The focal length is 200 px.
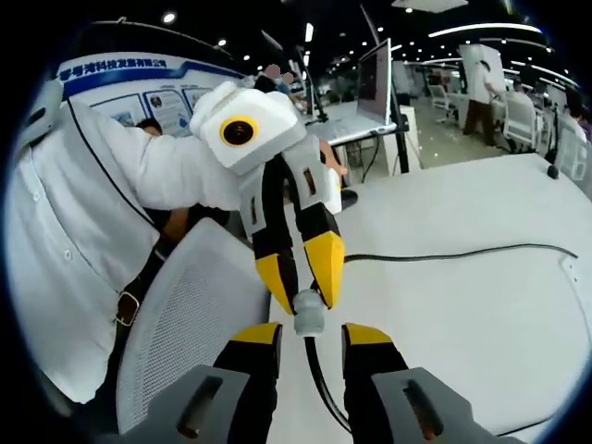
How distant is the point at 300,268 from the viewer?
0.359 metres

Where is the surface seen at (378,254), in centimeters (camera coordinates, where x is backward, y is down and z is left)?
(-32.3, 4.3, -13.1)

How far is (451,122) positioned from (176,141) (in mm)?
4592

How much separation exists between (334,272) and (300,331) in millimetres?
42

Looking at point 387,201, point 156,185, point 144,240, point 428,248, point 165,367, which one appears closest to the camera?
point 165,367

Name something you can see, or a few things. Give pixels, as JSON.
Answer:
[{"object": "cable", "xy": [315, 376]}]

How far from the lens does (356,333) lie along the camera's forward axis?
3.48 inches

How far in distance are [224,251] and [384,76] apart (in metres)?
0.543

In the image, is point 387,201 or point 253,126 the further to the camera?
point 387,201

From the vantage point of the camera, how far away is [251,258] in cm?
36.0

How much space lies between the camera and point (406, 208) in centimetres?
38.8

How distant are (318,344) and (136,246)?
0.960 feet

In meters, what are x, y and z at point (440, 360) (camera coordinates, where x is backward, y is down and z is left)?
(-0.155, 0.159, -0.168)

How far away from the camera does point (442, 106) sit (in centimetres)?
254.0

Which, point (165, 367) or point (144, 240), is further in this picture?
point (144, 240)

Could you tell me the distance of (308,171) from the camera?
0.141 meters

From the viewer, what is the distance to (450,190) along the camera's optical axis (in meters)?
0.381

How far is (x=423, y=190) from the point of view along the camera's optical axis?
416 millimetres
